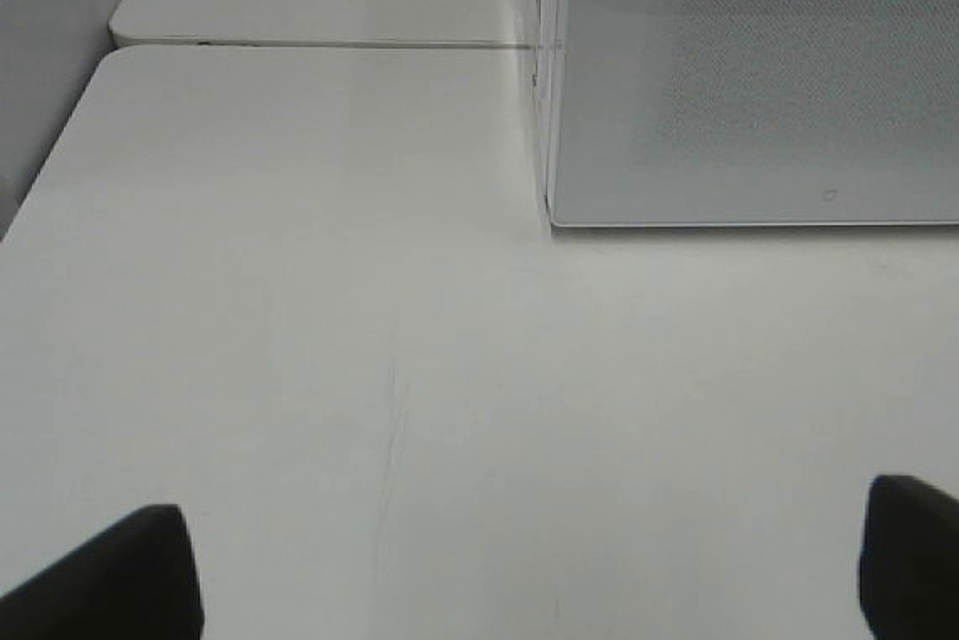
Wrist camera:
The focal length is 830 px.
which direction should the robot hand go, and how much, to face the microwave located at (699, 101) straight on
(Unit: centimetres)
10.1 right, 3.4 up
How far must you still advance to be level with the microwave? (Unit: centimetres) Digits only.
39.5
